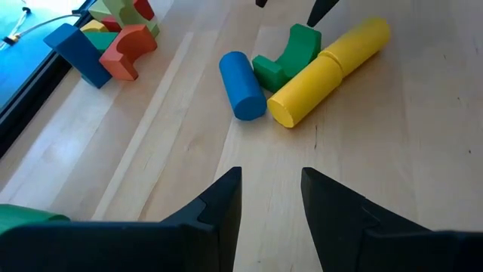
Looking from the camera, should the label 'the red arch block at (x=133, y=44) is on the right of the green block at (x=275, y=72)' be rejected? yes
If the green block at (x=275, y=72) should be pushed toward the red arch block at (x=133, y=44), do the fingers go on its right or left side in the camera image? right
